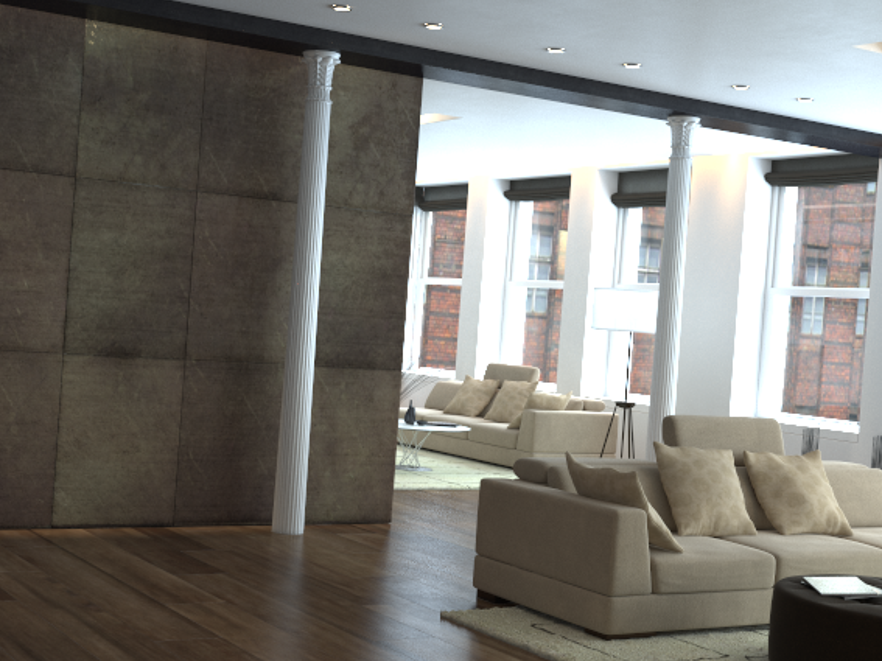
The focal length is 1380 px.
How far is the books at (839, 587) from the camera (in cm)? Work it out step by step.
Edge pixels: (814, 590), (881, 590)
Actual span ≈ 29.3 cm
Span in the image = 881 − 814 = 67 px
Distance = focal length × actual span / span in the image = 1380 × 29.3 / 67 = 603.5 cm
